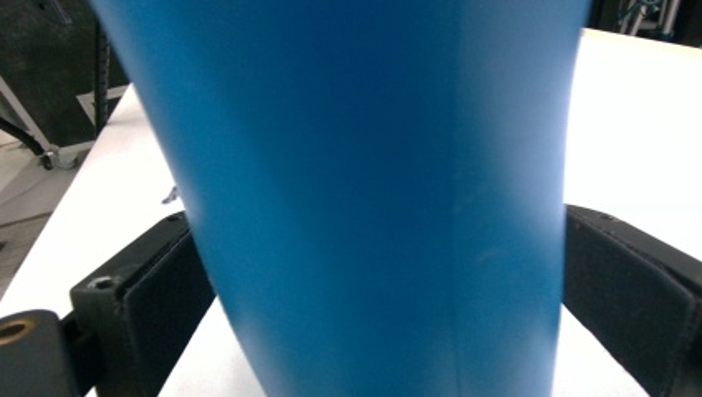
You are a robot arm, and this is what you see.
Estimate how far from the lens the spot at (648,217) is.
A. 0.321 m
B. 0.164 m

B

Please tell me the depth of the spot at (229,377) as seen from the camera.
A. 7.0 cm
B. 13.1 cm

B

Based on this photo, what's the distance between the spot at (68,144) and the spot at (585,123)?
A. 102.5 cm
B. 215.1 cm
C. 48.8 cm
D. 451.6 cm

B

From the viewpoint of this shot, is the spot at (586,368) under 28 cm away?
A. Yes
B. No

A

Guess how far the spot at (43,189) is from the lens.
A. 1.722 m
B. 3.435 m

A

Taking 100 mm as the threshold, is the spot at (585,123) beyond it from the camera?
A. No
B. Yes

B

